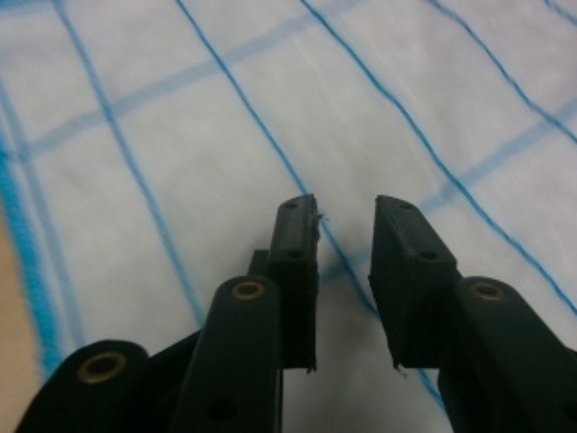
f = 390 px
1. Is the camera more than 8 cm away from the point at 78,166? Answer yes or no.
Yes
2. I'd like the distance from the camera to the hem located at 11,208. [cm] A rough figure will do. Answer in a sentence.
Its depth is about 14 cm.
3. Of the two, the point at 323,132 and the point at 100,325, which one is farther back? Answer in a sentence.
I think the point at 323,132.
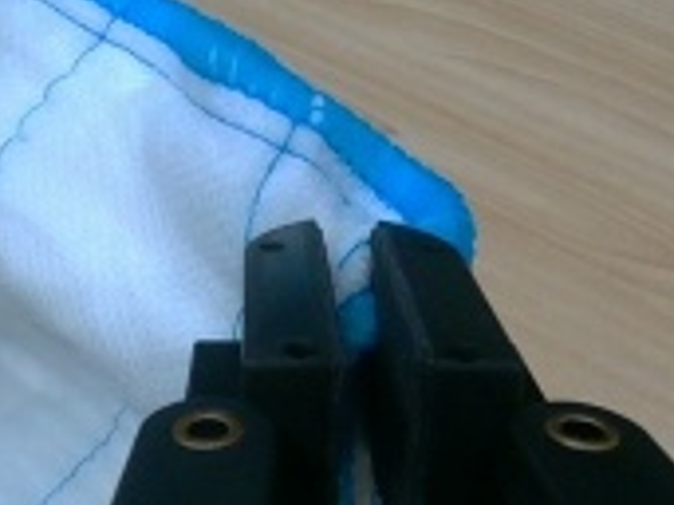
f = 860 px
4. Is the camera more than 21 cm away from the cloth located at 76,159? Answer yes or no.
No
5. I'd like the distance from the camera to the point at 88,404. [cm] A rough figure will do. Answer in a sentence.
Its depth is about 20 cm.
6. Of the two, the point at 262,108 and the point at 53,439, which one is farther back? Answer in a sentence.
I think the point at 53,439.
